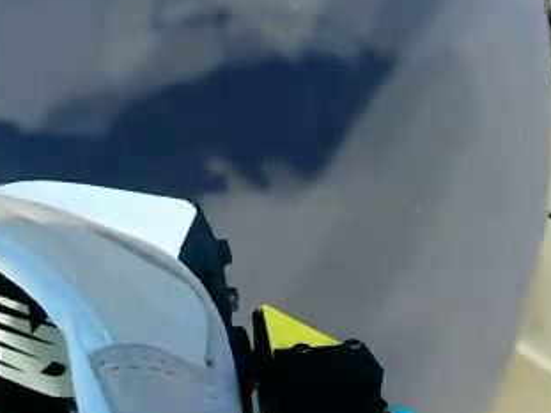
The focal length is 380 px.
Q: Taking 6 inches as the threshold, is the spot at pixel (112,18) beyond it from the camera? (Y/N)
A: Y
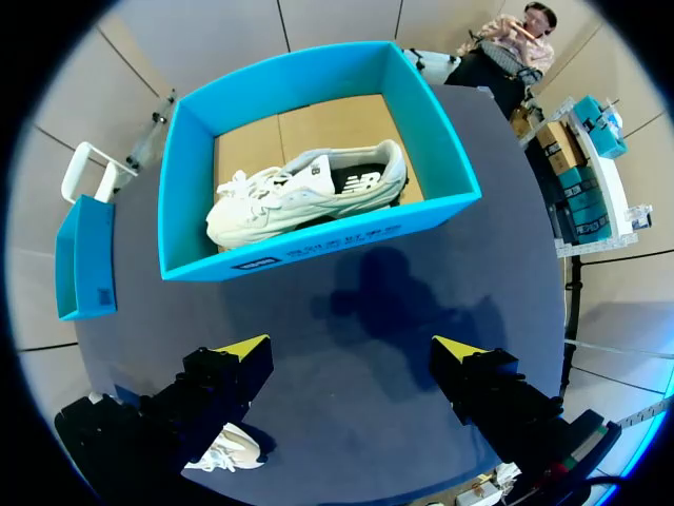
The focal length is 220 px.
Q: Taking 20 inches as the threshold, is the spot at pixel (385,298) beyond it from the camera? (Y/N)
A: N
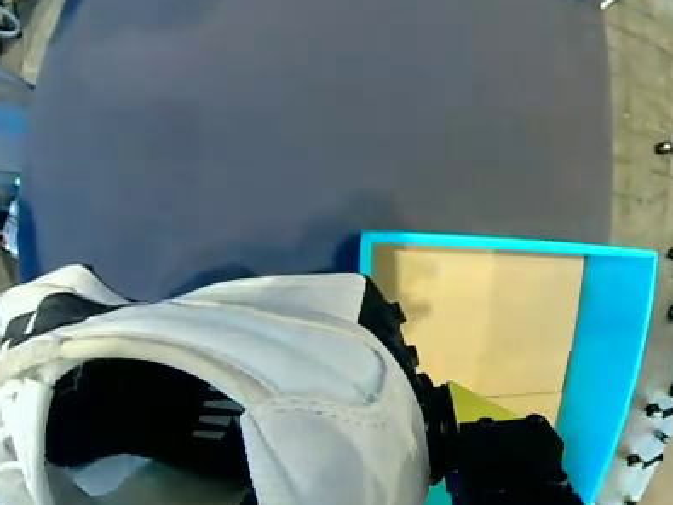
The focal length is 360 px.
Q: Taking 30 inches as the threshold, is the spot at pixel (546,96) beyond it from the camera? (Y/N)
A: N
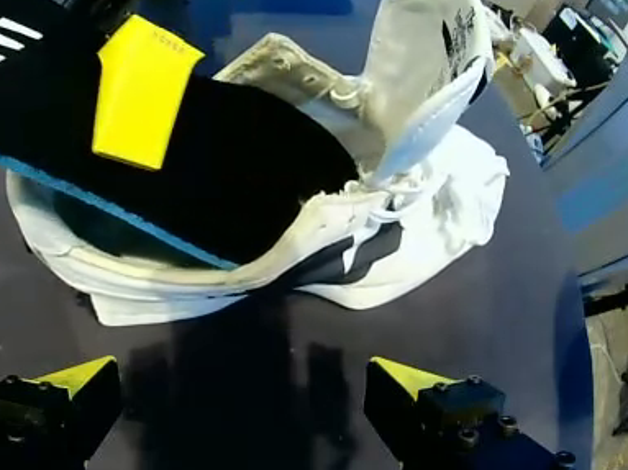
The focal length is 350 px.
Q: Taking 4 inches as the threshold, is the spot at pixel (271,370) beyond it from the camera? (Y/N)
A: Y
